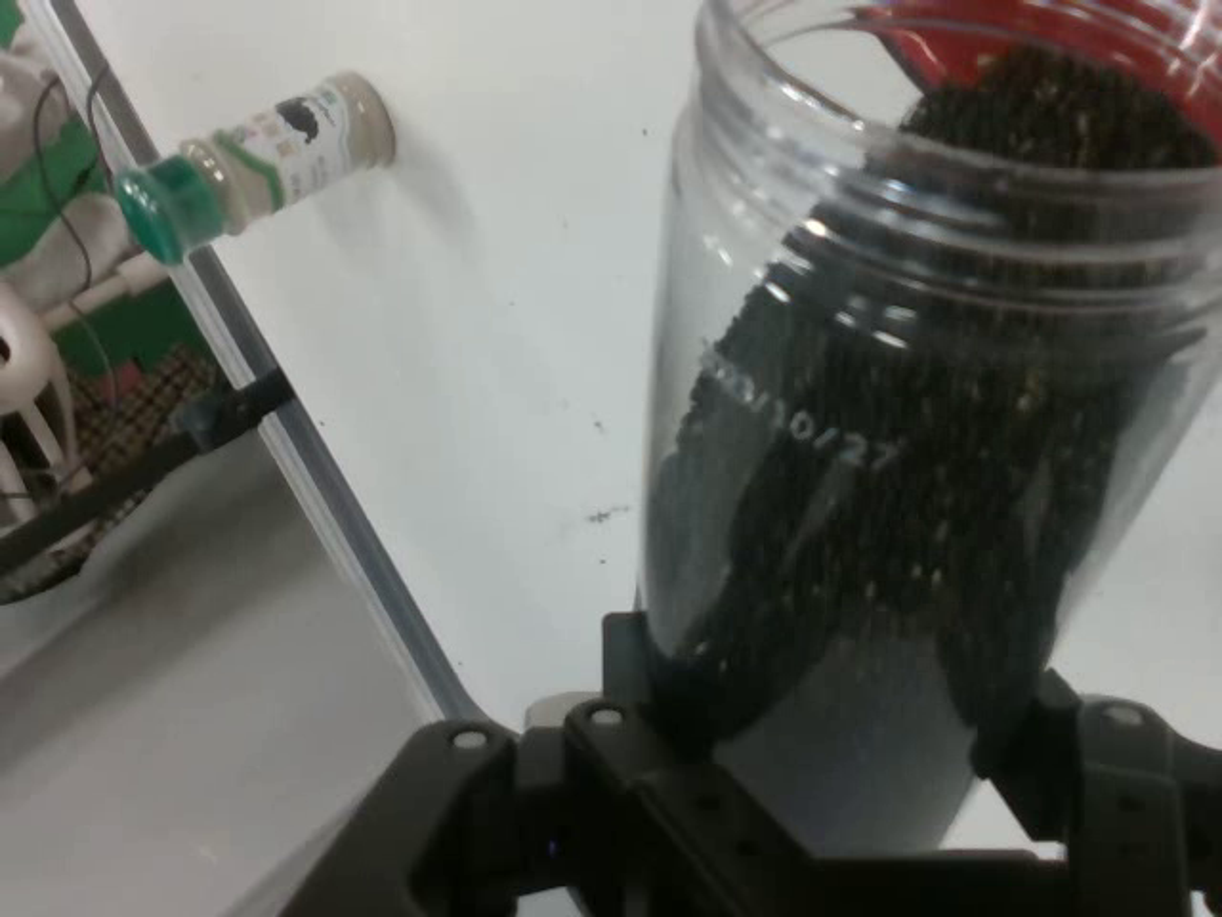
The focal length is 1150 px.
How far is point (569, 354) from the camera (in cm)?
46.6
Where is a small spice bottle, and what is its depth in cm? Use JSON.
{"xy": [226, 180], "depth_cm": 42.6}
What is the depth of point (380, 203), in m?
0.51
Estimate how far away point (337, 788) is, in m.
1.22
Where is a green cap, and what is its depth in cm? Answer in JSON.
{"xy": [172, 209], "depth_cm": 41.4}
